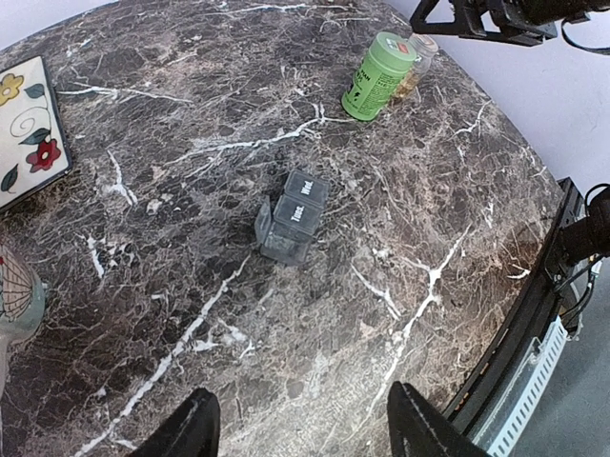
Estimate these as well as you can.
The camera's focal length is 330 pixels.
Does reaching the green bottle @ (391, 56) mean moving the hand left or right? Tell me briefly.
Right, I think.
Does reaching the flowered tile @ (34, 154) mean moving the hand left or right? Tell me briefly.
Left, I think.
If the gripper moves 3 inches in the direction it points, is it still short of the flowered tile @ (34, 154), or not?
Yes.
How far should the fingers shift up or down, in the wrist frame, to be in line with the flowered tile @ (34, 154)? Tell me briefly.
Target offset 2.2 inches up.
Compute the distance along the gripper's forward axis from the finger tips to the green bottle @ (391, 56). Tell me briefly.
Still 11.0 inches.
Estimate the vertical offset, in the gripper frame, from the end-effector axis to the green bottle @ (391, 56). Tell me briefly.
Should be 5.1 inches up.
